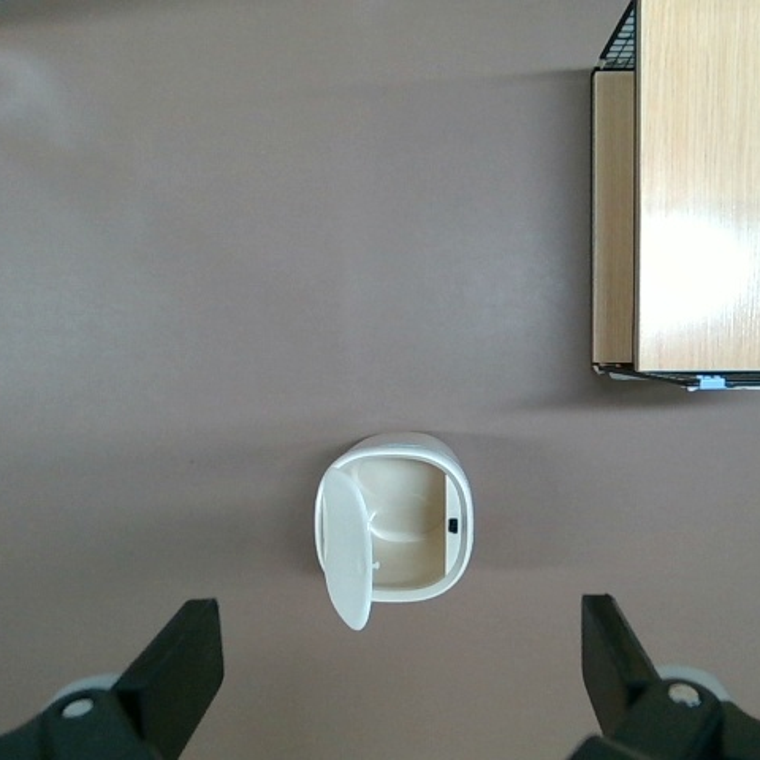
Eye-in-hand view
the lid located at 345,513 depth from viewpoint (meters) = 0.509
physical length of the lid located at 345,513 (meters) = 0.121
